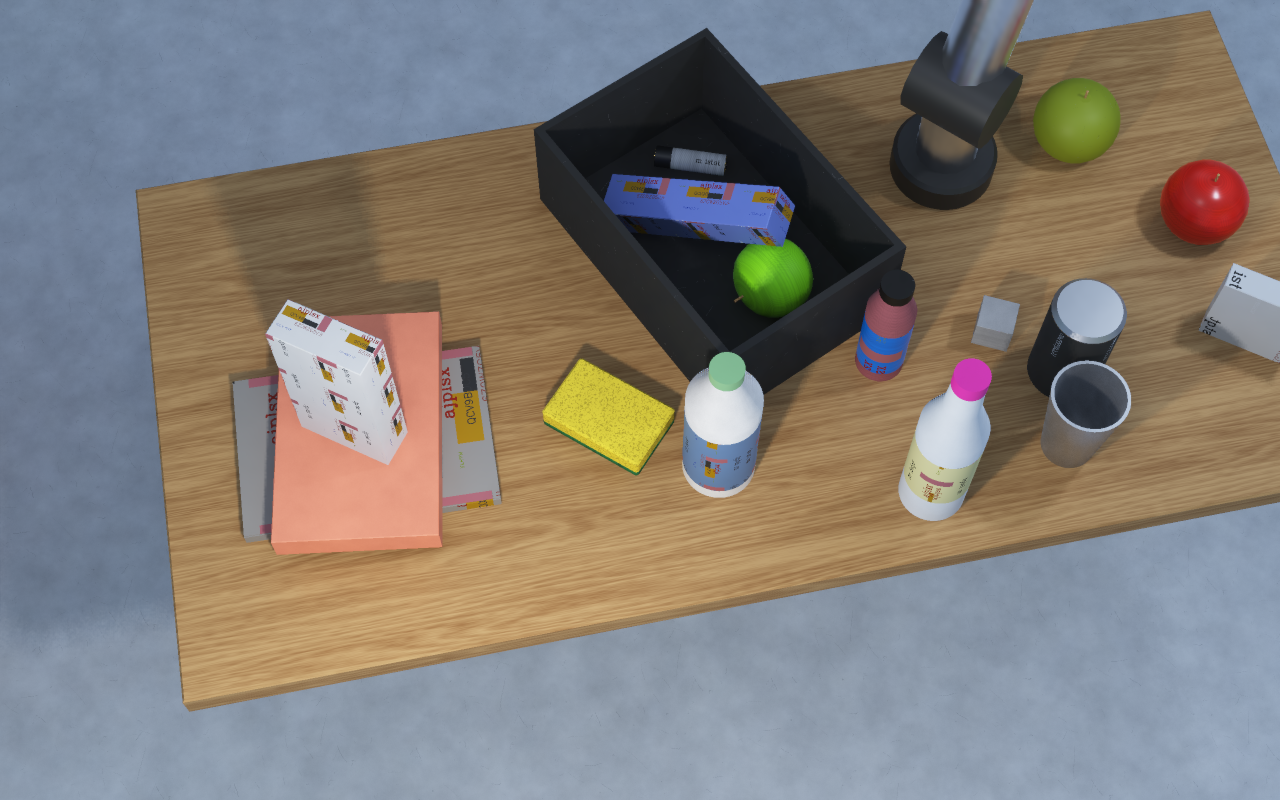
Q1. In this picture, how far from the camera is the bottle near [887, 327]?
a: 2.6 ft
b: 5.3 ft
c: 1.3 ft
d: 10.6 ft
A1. b

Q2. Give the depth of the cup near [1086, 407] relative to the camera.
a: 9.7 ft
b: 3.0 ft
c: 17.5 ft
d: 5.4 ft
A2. d

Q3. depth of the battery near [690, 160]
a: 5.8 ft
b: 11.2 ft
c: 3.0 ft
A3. a

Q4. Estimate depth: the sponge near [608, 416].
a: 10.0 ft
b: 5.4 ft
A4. b

